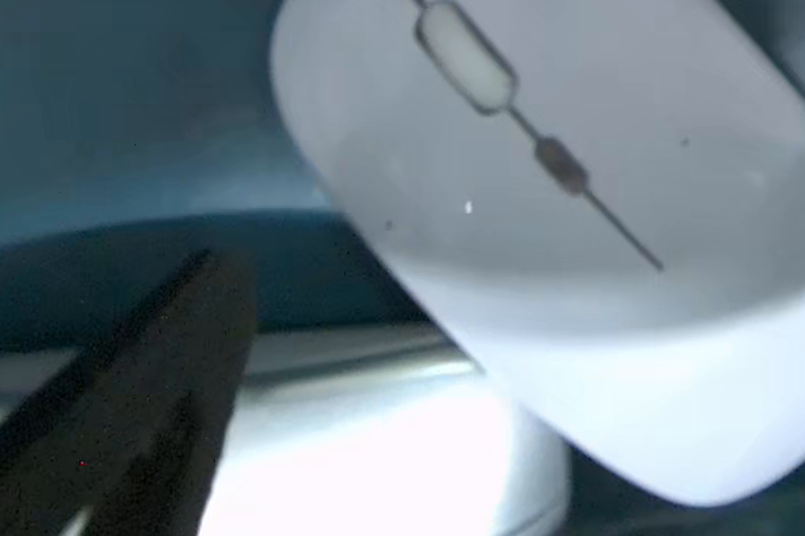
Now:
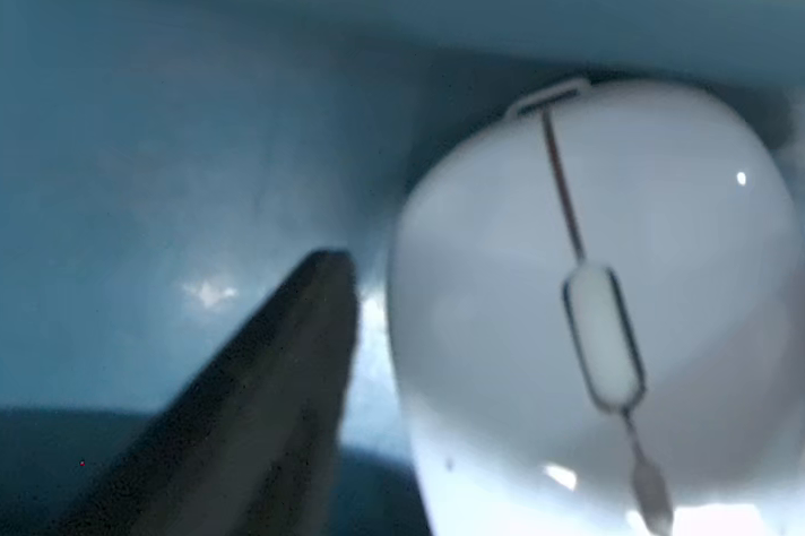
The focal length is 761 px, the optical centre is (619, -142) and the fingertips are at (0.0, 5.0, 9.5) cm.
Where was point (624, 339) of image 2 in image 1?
[486, 52]
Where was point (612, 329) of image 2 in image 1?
[471, 48]
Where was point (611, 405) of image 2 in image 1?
[491, 107]
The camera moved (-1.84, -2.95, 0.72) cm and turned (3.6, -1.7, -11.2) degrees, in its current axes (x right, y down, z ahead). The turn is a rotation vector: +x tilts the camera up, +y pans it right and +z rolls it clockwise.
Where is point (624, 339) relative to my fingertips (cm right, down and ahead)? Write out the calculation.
Same point in image 1: (486, 52)
Lens distortion: small
Without the rotation = (486, 52) rotated by (-3.6, 1.7, 11.2) degrees = (467, 74)
Parallax in y = 74 − 339 = -265 px
Pixels from centre = 74 − (-142) = 216 px
Depth = (focal length × move down − pixels from centre × move ahead) / parallax = (761 × (-2.95) − 216 × 0.72) / (-265) = (-2244.95 − 155.52) / (-265) = -2400.47 / (-265) = 9.1 cm
Right of the camera ≈ 0.1 cm
Down from the camera ≈ 5.4 cm
From the fingertips = (right, down, depth) − fingertips = (0.1, 5.4, 9.1) − (0.0, 5.0, 9.5) = (0.1, 0.4, -0.4) cm
Would the fingertips close on that exact spot? yes
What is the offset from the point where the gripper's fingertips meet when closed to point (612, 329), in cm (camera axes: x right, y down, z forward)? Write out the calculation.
Same point in image 1: (471, 48)
Lens distortion: small
Without the rotation = (471, 48) rotated by (-3.6, 1.7, 11.2) degrees = (453, 67)
Parallax in y = 67 − 329 = -262 px
Pixels from centre = 67 − (-142) = 209 px
Depth = (focal length × move down − pixels from centre × move ahead) / parallax = (761 × (-2.95) − 209 × 0.72) / (-262) = (-2244.95 − 150.48) / (-262) = -2395.43 / (-262) = 9.1 cm
Right of the camera ≈ -0.1 cm
Down from the camera ≈ 5.3 cm
From the fingertips = (right, down, depth) − fingertips = (-0.1, 5.3, 9.1) − (0.0, 5.0, 9.5) = (-0.1, 0.3, -0.4) cm
Would the fingertips close on that exact spot? yes
